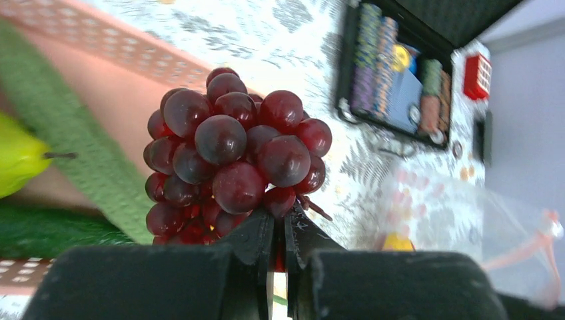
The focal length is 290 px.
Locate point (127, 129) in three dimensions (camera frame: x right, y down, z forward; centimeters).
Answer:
(-16.3, -3.6, 29.7)

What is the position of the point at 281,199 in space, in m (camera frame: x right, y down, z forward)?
(-0.001, 0.015, 0.114)

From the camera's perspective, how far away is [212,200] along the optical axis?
13.4 cm

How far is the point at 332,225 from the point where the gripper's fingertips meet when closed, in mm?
324

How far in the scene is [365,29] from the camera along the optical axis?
448mm

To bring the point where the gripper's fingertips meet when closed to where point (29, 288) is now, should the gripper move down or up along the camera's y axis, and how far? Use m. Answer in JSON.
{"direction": "down", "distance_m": 0.069}

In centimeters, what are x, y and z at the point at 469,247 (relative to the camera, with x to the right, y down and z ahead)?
(45.5, 20.7, 69.6)

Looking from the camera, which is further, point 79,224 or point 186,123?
point 79,224

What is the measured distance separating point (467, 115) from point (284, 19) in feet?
1.79

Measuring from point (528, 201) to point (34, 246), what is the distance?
93.2 cm

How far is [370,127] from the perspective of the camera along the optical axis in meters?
0.45

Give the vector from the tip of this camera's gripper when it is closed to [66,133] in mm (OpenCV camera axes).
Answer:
(-175, -43, 81)

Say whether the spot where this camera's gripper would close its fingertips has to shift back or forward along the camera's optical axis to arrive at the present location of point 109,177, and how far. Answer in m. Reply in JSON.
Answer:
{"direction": "forward", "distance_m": 0.090}

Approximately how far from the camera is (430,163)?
61.1cm

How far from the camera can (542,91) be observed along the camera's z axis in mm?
701

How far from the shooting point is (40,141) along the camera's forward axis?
0.21 metres

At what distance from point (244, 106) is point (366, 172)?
1.341ft

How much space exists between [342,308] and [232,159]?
0.09m

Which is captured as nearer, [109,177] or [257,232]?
[257,232]

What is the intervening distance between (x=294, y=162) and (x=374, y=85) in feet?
1.27

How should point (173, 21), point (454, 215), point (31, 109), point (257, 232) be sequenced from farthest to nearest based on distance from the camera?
point (454, 215) → point (173, 21) → point (31, 109) → point (257, 232)

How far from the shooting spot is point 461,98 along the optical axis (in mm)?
688

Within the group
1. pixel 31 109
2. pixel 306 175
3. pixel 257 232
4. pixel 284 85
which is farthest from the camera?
pixel 284 85

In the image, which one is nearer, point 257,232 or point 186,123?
point 257,232

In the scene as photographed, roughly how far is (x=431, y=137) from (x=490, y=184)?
34.8 centimetres

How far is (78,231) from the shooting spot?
243 mm

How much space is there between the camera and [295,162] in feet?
0.36
